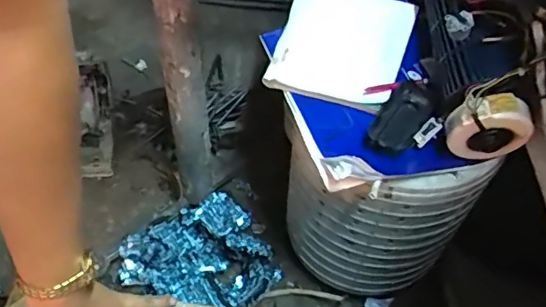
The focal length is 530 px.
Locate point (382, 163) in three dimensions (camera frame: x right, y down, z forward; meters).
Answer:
(0.131, 0.014, 0.652)

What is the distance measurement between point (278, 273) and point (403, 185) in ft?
1.274

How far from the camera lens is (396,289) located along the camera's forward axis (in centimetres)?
87.9

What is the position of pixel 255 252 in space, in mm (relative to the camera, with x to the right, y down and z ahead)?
(-31, 171, 893)

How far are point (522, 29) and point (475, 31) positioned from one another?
0.051m

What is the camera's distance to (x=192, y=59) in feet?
2.438

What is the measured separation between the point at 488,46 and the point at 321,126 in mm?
209

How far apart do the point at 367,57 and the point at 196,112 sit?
0.886 feet

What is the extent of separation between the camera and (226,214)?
0.936 m

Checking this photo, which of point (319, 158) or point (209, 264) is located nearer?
point (319, 158)

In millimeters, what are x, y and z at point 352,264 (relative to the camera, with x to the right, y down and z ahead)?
(122, 174, 813)

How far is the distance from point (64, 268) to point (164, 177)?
73.5 centimetres

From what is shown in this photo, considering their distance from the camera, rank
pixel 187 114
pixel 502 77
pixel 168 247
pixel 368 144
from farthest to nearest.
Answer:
pixel 168 247, pixel 187 114, pixel 368 144, pixel 502 77

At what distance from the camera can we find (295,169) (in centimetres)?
81.9

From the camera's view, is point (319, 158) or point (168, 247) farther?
point (168, 247)

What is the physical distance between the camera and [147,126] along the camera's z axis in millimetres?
1172

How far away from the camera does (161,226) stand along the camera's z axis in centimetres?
94.7

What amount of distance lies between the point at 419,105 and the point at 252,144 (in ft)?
1.811

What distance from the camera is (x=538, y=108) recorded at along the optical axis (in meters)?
0.608

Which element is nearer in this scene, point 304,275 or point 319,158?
point 319,158

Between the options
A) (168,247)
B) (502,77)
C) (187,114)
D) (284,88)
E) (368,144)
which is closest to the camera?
(502,77)

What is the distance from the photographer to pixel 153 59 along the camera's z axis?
1.344 m

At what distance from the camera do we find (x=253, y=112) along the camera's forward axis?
121.5cm
